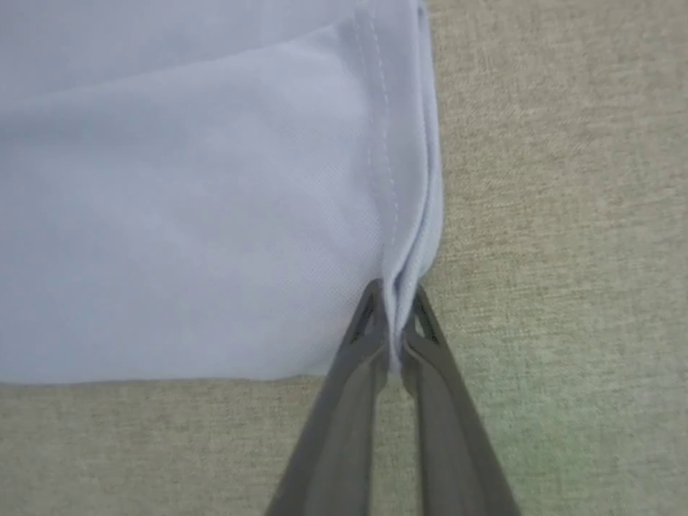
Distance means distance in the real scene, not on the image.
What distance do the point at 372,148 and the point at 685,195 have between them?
8.5cm

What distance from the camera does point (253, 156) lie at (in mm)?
109

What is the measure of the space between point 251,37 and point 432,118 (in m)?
0.061

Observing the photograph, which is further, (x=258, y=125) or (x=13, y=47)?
(x=13, y=47)

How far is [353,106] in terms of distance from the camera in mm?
102

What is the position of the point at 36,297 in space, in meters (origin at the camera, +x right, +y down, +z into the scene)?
(-0.102, 0.013, 0.125)

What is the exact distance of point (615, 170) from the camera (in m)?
0.087

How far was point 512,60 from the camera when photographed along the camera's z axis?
0.094 metres

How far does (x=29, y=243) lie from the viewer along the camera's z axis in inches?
4.89

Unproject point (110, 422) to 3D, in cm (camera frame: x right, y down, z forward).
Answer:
(-7.8, 5.5, 12.5)

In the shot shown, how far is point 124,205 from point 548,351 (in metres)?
0.133

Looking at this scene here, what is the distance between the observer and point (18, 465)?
136mm

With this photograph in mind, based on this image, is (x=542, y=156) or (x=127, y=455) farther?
(x=127, y=455)

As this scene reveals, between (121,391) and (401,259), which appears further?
(121,391)

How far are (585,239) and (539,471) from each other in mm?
65

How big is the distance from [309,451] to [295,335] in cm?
5.1

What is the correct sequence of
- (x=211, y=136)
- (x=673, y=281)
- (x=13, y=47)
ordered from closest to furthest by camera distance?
(x=673, y=281) → (x=211, y=136) → (x=13, y=47)

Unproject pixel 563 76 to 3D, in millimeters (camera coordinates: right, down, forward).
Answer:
(60, -50, 90)

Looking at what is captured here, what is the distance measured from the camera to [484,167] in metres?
0.094

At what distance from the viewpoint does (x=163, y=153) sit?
115mm

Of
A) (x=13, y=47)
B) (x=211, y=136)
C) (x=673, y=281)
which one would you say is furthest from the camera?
(x=13, y=47)

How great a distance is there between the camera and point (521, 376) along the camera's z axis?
92 millimetres

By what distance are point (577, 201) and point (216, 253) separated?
0.341 feet
